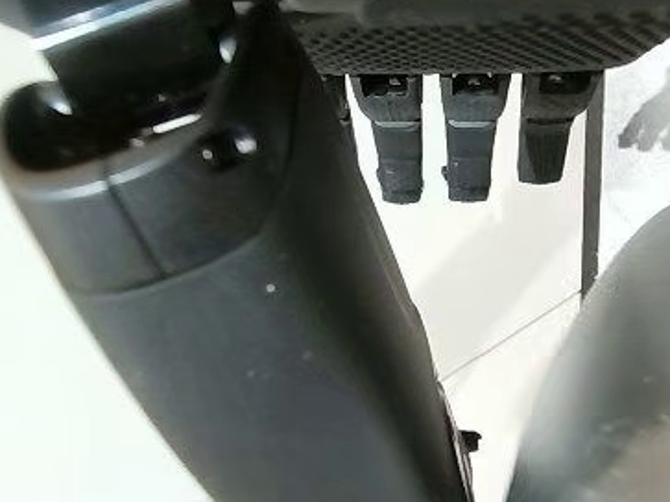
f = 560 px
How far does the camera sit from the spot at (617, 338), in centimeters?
12.6 centimeters.
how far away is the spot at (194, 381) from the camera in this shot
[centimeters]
6.1 centimeters.
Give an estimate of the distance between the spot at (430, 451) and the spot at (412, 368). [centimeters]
1.3 centimeters.
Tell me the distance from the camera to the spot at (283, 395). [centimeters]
6.2 centimeters.
